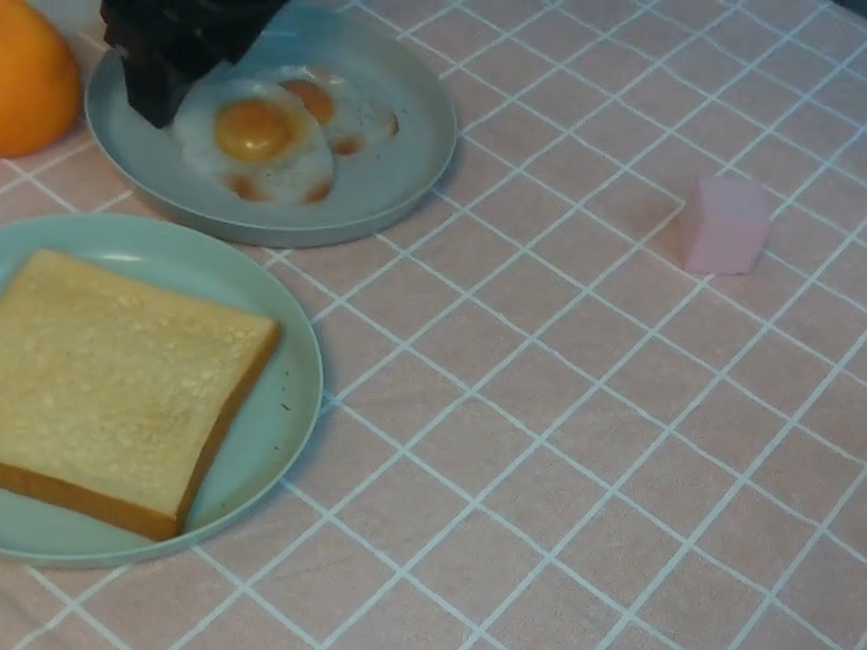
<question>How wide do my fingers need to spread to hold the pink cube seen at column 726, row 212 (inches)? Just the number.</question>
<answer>1.7</answer>
